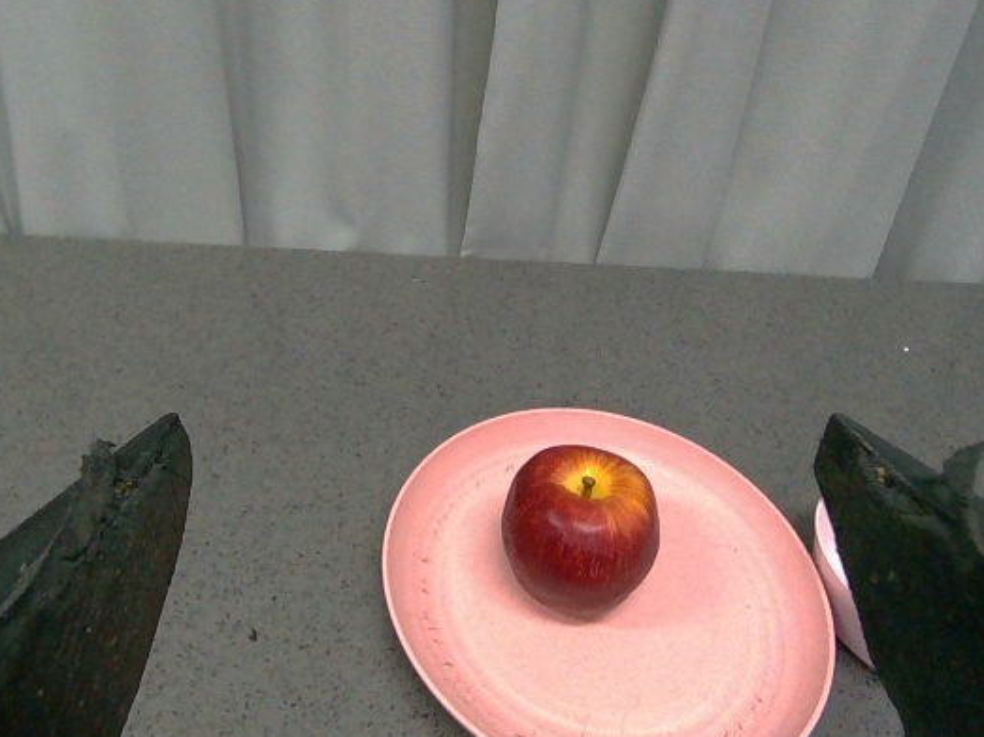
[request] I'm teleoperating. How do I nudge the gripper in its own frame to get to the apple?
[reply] right by 6.3 cm / down by 19.6 cm / forward by 18.0 cm
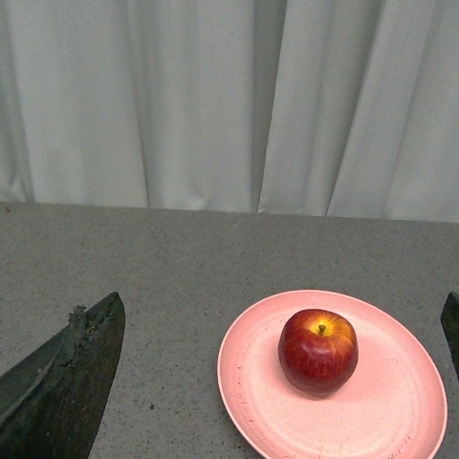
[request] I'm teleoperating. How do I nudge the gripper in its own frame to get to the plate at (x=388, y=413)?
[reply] right by 13.3 cm / down by 27.4 cm / forward by 15.8 cm
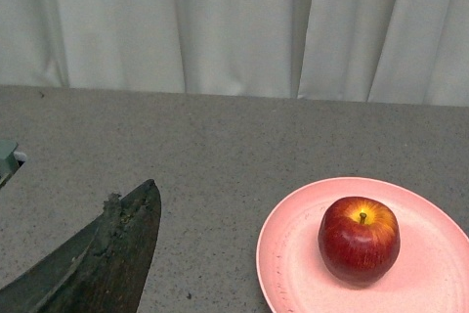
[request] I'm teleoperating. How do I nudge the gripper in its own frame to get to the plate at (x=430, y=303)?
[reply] right by 13.3 cm / down by 27.4 cm / forward by 15.8 cm
